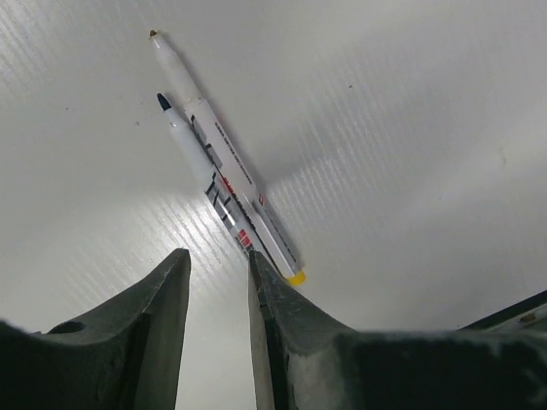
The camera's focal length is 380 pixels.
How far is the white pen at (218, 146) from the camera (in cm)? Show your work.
Real size ≈ 13.0 cm
Edges: (151, 31), (299, 284)
Size in pixels = sqrt((299 - 151)^2 + (284 - 31)^2) = 293 px
Depth = focal length * real size / size in pixels = 380 * 13.0 / 293 = 16.9 cm
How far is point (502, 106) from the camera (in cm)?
16.7
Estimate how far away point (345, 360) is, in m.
0.03
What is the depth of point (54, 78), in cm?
14.6
